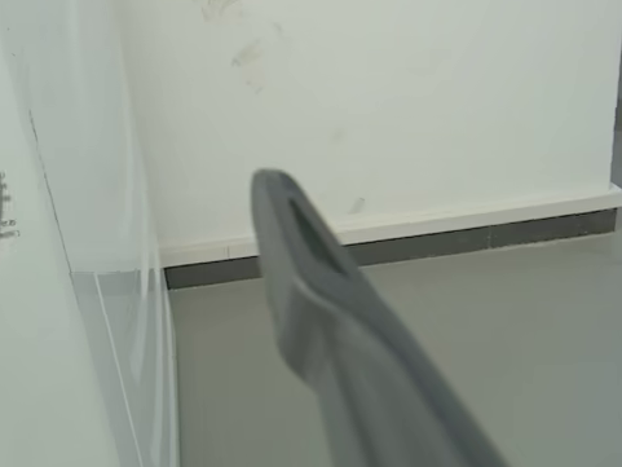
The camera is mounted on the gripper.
(1) Which is at a greater distance from the camera, point 85,83 or point 232,402? Reply in plain English.
Solution: The more distant is point 232,402.
(2) Tell me the distance between the camera and point 208,400. I need it in millimetres. Reply in plain English.
Solution: Somewhere near 879 mm.
(3) What distance is point 238,382 from the camera at? I need it in millimetres. Reply in plain English.
Solution: Close to 908 mm.
(4) How far is it from point 238,382 over to point 223,434? I need it in millimetres. Reply in plain English.
Solution: It's about 91 mm.
(5) I want to know how far point 57,392 is from the camera. I need it in millimetres. Reply in plain English.
Solution: Point 57,392 sits about 365 mm away.
(6) Estimate the distance from the camera to point 223,434. I need it in millimetres. Reply in plain English.
Solution: Roughly 830 mm from the viewpoint.
